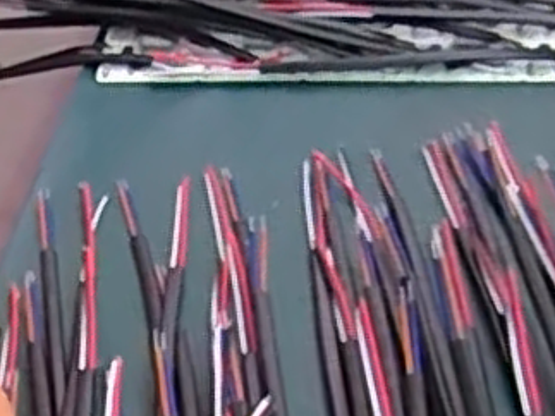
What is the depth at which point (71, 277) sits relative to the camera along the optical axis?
330 mm

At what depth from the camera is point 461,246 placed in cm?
34.0

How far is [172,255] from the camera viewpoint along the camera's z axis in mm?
337

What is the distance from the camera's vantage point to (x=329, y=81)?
0.41m

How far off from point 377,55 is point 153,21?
0.09m

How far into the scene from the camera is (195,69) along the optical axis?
0.42 meters

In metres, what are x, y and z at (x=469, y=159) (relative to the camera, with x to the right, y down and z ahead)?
(0.063, -0.017, 0.373)

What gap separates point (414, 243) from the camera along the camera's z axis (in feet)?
1.13

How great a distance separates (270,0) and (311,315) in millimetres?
161

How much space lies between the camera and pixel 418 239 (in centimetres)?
34.4

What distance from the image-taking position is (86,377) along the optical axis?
0.958 feet

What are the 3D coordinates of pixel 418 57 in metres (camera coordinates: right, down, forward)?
(0.052, -0.057, 0.418)

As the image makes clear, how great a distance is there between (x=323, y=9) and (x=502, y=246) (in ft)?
0.45

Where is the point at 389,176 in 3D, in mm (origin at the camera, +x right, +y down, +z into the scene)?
(37, -11, 371)

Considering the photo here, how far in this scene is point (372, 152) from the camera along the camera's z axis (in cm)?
37.8

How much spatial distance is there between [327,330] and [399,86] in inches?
5.05

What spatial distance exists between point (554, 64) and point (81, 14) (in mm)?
187
